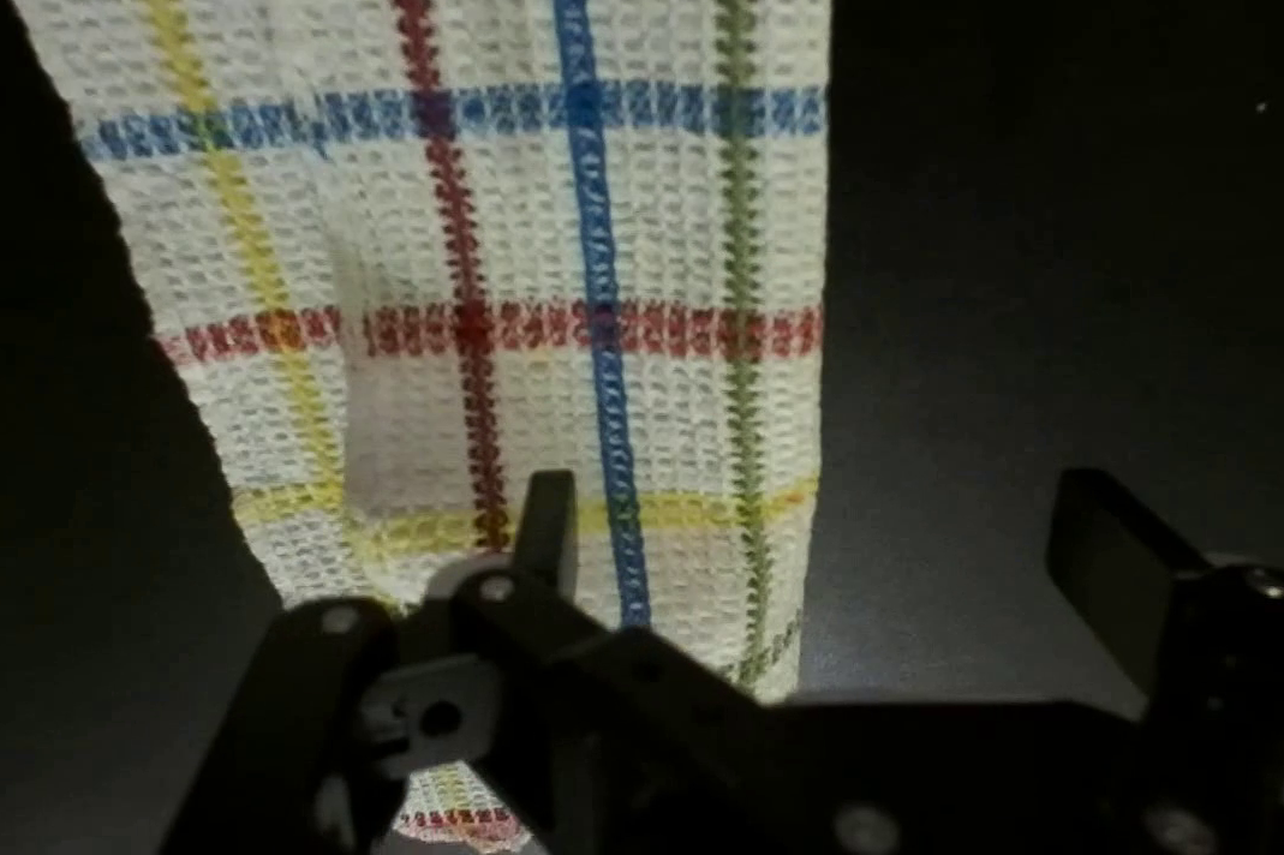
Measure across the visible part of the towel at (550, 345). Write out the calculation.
Physical size ≈ 14.0 cm
Edges: (161, 345), (822, 345)
Size in the image = 822 - 161 = 661 px
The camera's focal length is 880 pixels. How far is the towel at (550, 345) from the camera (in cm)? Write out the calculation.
Depth = focal length × physical size / size in the image = 880 × 14.0 / 661 = 18.6 cm
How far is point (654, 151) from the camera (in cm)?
16.7
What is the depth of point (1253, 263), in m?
0.191
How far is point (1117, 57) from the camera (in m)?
0.169
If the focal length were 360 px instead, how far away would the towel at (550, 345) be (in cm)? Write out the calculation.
Depth = focal length × physical size / size in the image = 360 × 14.0 / 661 = 7.6 cm
